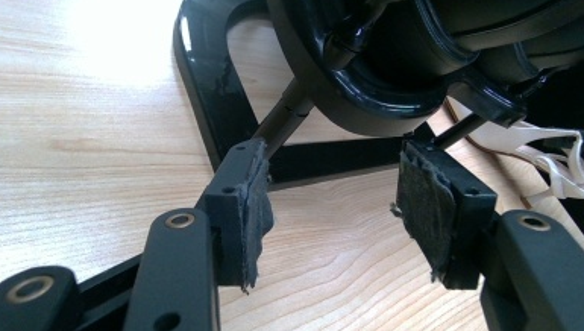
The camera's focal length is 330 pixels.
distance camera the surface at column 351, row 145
In camera coordinates, the surface at column 351, row 145 has a depth of 11.1 in.
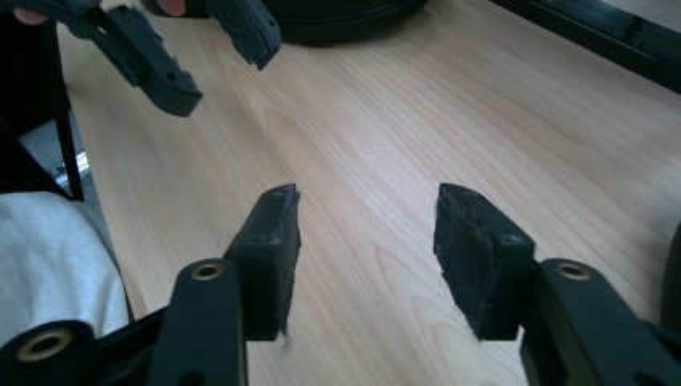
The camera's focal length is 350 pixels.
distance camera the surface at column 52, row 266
In camera coordinates, the surface at column 52, row 266 has a depth of 8.6 in.
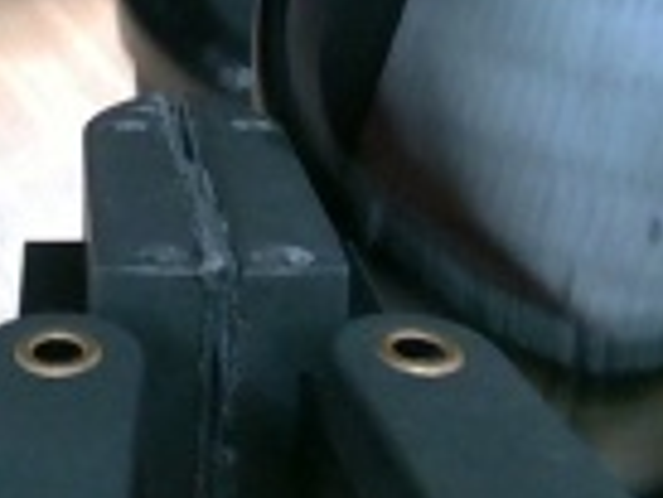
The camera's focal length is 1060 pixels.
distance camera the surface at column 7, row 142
In camera coordinates, the surface at column 7, row 142 has a depth of 13.0 in.
